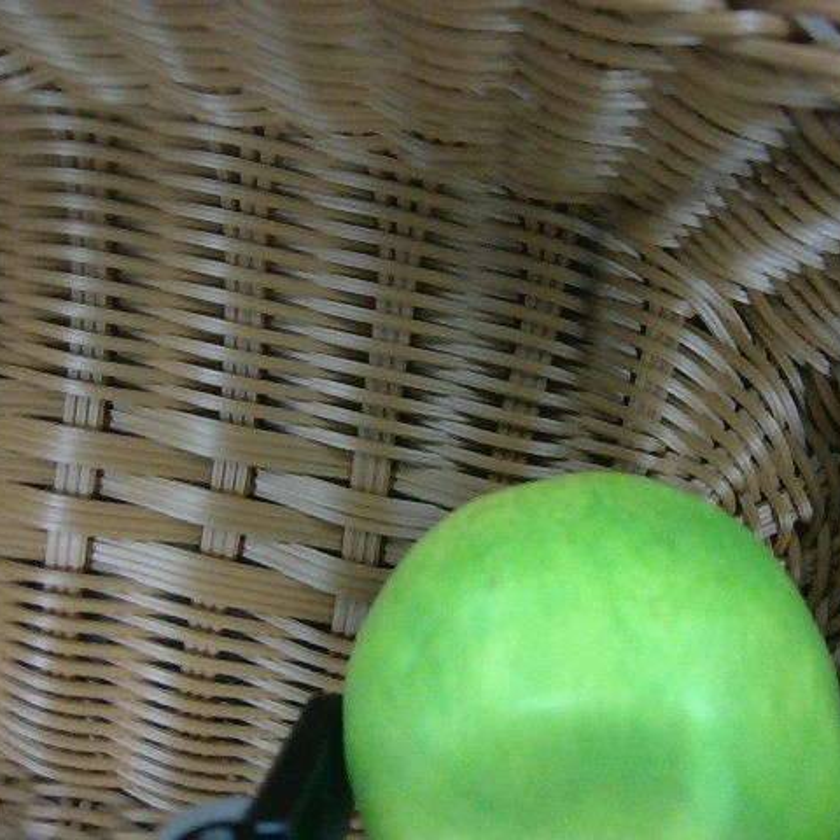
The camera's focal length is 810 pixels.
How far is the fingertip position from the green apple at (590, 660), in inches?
About 1.9 in straight-line.
